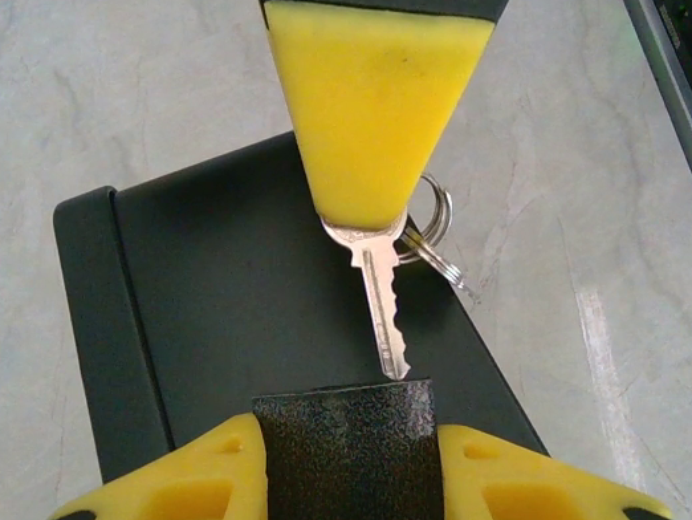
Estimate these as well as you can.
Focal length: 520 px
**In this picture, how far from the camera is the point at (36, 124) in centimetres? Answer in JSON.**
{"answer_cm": 39.3}

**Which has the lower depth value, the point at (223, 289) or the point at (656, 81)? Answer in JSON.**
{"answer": "point at (223, 289)"}

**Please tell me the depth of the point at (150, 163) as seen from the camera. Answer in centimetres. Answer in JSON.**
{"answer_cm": 36.8}

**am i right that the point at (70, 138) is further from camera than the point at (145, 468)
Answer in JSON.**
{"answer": true}

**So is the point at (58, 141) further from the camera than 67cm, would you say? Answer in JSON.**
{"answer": false}

